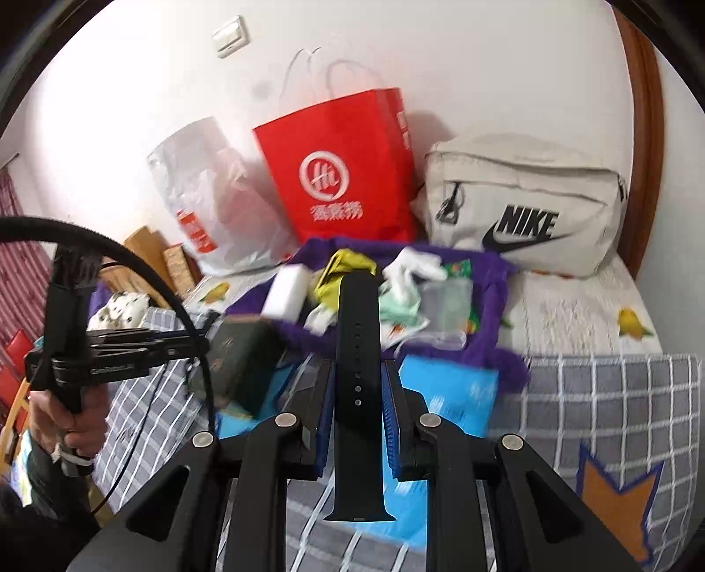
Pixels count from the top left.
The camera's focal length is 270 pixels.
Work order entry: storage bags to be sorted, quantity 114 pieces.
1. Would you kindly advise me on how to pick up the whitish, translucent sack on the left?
Please grip it gently by its gathered upper part and lift slowly, so that the thin material doesn't tear.
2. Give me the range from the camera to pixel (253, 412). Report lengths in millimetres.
283
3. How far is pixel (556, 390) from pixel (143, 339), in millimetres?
413
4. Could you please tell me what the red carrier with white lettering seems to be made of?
It looks like paper.
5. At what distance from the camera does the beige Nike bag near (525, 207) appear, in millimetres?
307
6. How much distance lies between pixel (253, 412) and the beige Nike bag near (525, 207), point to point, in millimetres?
438
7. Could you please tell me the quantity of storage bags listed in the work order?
The work order lists 114 pieces.
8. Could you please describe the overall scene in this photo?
Several bags rest against a white wall, with assorted small items gathered on a purple cloth in front of them. A grey checked fabric covers the surface nearer the camera, where black gripper jaws are visible. On the left, a hand is holding a black device.
